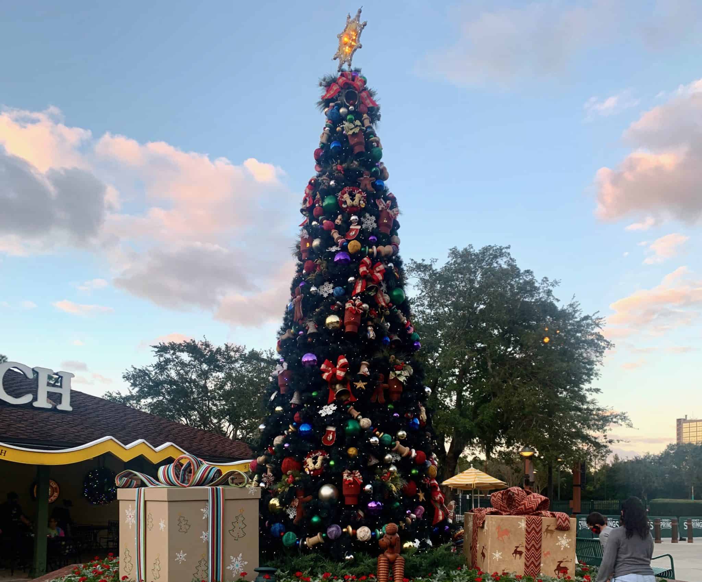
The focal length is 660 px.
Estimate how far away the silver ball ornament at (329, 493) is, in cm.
872.7
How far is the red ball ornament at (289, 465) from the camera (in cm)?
925.0
